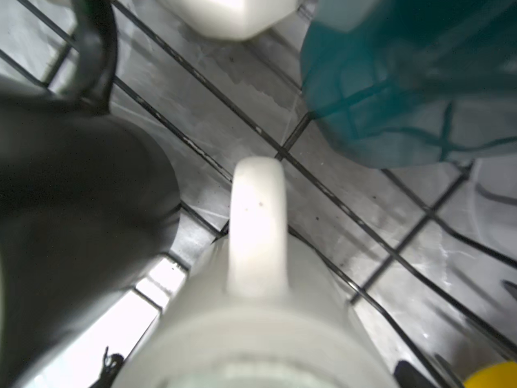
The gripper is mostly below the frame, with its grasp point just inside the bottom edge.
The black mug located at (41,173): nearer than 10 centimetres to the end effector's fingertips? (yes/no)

yes

